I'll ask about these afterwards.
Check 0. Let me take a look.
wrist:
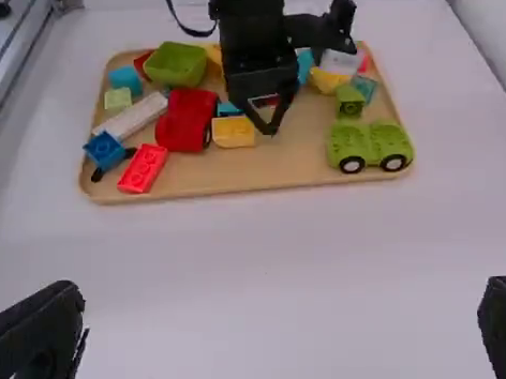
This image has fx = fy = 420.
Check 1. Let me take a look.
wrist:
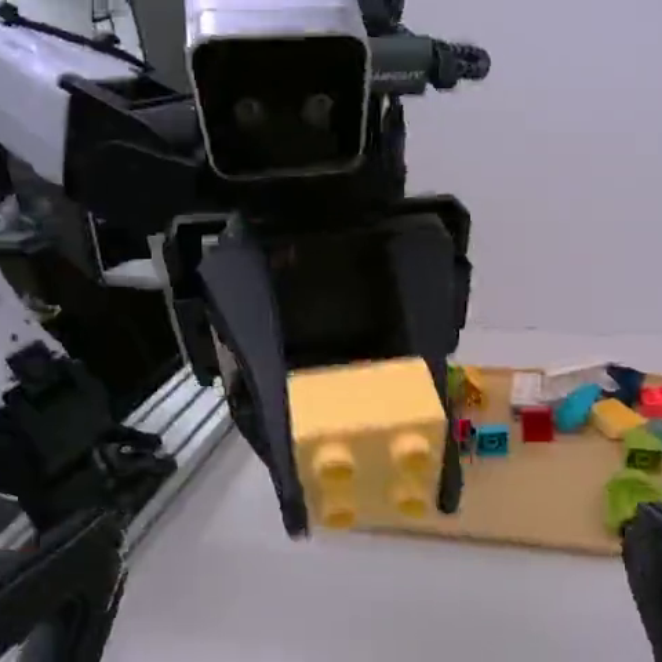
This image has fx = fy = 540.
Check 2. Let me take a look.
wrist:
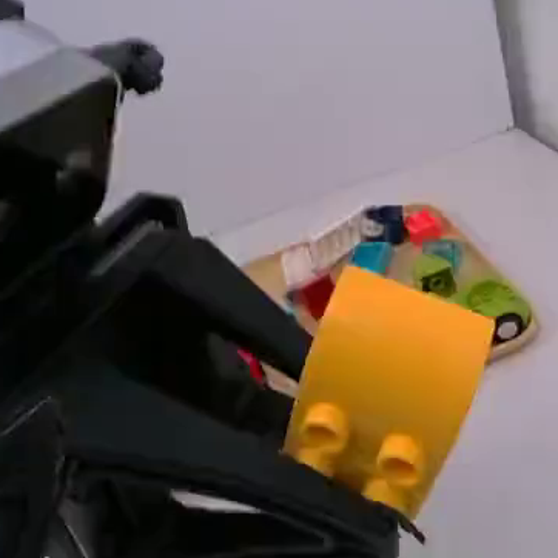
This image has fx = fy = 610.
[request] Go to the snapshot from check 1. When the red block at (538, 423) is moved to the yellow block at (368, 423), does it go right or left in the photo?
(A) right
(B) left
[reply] B
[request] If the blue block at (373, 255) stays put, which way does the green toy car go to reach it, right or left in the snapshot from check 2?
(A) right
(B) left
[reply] B
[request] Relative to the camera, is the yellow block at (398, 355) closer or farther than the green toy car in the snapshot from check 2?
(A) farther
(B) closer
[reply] B
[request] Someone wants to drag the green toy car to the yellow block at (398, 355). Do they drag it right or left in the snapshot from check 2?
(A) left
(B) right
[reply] A
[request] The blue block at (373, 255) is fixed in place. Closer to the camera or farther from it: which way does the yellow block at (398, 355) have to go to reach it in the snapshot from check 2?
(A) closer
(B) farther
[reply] B
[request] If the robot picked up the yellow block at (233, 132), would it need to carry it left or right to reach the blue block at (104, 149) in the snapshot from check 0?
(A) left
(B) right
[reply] A
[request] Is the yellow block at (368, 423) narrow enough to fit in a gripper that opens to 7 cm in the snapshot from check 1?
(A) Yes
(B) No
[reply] A
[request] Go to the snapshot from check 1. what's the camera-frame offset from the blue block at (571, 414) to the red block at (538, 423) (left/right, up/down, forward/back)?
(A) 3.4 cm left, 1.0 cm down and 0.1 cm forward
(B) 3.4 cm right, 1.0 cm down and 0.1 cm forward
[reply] A
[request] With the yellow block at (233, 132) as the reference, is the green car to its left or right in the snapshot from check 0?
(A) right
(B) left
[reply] A
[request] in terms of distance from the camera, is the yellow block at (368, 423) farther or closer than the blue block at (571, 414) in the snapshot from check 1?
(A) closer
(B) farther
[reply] A
